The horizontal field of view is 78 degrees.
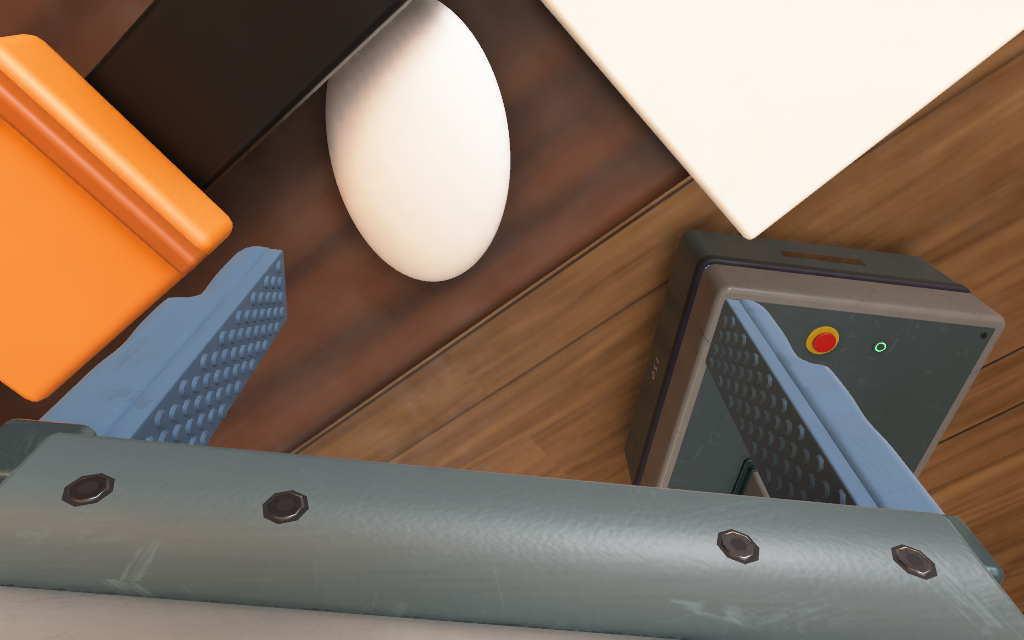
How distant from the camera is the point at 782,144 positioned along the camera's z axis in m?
0.300

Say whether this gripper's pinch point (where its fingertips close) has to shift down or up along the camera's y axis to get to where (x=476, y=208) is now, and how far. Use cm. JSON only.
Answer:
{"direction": "up", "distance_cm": 5.0}

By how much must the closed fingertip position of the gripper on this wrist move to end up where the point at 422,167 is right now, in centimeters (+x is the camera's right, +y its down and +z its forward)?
(-3.9, -6.6, 12.5)

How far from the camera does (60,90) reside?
0.230 m

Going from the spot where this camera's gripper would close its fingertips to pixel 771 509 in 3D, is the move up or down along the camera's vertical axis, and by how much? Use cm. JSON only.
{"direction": "down", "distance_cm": 2.6}

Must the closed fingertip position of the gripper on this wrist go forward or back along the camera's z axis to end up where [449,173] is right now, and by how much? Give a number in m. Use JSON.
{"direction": "forward", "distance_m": 0.125}

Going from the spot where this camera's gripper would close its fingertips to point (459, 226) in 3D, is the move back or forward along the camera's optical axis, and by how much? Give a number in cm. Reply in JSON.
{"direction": "forward", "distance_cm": 14.2}

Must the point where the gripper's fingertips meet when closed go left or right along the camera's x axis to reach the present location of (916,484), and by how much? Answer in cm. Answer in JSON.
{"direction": "right", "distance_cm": 6.9}

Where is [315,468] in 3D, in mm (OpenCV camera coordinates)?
(-23, 17, 74)

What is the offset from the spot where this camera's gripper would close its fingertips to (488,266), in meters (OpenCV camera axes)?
(-0.011, -0.027, 0.187)

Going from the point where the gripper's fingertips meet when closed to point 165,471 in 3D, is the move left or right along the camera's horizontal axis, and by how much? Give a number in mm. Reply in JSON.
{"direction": "left", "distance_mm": 37}

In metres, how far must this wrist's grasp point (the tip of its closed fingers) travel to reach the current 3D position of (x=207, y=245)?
0.152

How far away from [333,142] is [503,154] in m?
0.081

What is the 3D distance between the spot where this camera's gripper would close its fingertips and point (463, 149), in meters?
0.142

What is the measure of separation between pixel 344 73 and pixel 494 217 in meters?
0.092

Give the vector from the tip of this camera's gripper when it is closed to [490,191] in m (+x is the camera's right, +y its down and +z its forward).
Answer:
(-0.008, -0.057, 0.134)

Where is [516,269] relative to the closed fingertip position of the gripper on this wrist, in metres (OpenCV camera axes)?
(0.005, -0.025, 0.188)

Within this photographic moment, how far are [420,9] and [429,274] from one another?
12.5 centimetres

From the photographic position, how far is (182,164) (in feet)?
0.883

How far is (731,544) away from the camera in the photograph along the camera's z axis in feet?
0.234
